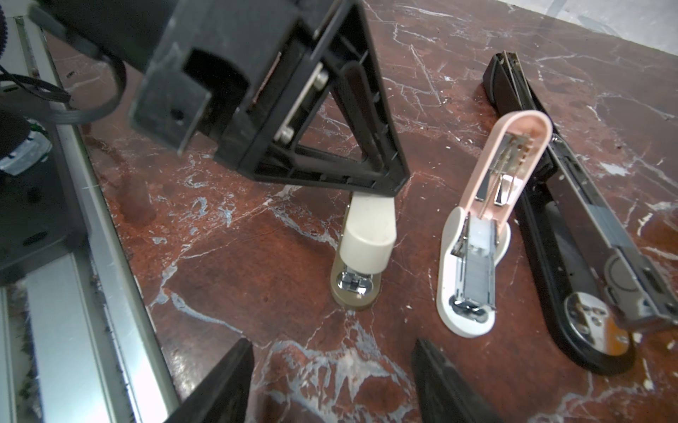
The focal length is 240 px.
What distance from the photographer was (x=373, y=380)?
11.2 cm

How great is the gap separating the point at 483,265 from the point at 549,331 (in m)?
0.048

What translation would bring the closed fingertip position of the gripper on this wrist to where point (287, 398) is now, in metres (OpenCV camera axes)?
(-0.018, 0.027, 0.013)

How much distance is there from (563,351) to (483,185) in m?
0.088

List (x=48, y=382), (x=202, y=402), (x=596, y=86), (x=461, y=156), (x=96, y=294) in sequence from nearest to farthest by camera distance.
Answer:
(x=202, y=402) → (x=48, y=382) → (x=96, y=294) → (x=461, y=156) → (x=596, y=86)

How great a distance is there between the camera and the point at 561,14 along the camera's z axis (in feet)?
1.489

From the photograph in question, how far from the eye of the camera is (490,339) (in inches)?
4.90

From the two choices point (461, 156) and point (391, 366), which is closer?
point (391, 366)

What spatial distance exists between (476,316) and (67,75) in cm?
41.2

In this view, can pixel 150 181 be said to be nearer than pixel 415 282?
No

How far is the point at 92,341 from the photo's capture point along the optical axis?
0.381 feet

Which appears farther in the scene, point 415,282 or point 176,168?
point 176,168

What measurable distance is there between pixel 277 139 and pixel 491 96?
10.59 inches

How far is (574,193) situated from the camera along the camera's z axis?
143 mm

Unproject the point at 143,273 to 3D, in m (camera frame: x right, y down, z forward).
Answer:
(-0.106, 0.032, 0.136)

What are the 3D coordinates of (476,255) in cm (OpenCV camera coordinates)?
(8.0, 2.2, 13.1)

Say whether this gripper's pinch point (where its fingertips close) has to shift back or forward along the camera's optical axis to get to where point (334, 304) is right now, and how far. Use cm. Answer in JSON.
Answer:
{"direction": "forward", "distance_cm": 3.6}

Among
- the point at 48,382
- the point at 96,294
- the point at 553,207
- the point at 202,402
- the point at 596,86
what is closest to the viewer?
the point at 202,402

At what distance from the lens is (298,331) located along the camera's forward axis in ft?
0.401

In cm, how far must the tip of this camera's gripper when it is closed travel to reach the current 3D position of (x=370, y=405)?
3.8

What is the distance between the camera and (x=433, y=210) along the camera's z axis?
171 millimetres

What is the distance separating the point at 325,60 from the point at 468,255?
0.381 ft

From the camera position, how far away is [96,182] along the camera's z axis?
0.170 m

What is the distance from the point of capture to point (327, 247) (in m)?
0.150

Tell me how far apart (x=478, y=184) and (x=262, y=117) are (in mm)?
119

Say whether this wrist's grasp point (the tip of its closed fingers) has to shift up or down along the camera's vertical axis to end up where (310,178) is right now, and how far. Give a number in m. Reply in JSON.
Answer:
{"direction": "up", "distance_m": 0.064}

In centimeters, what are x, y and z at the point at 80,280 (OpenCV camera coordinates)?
(-13.8, 3.5, 13.2)
